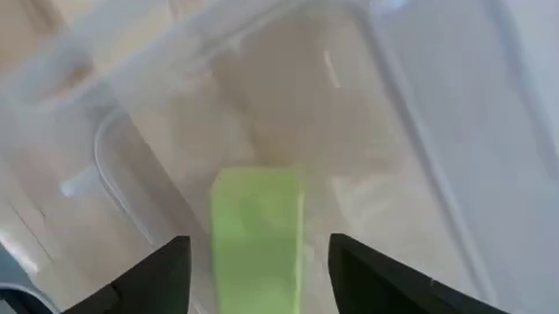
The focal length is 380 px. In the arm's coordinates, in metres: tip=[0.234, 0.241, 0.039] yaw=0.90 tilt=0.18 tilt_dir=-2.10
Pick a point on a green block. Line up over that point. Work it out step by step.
Green block: at (255, 260)
Where the gripper would land: (269, 226)
Offset right in the image ~ -0.004 m
Offset up in the image ~ -0.013 m
Image right, in the arm's axes = (cos(yaw), sin(yaw)) = (cos(0.90), sin(0.90)) = (0.622, 0.783)
Image up, in the arm's axes = (-sin(yaw), cos(yaw)) = (-0.783, 0.622)
Move = offset right * image right + offset up * image up = -0.004 * (0.622, 0.783) + (-0.013) * (-0.783, 0.622) = (0.008, -0.011) m
Goal = tip + move = (0.234, 0.241) + (0.008, -0.011) = (0.242, 0.230) m
Length of the move = sqrt(0.008**2 + (-0.011)**2) = 0.014 m
Already lined up (within 0.02 m)? 0.014 < 0.02, so yes
